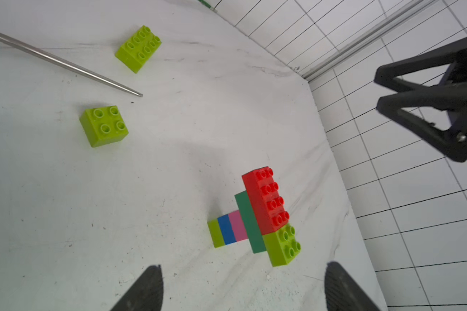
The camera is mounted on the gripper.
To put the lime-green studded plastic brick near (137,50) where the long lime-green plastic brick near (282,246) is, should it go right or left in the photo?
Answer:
right
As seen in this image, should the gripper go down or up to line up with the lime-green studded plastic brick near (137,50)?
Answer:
up
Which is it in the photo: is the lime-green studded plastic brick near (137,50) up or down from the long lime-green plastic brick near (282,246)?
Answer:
up
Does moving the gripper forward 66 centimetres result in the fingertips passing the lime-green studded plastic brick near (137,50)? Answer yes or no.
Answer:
yes
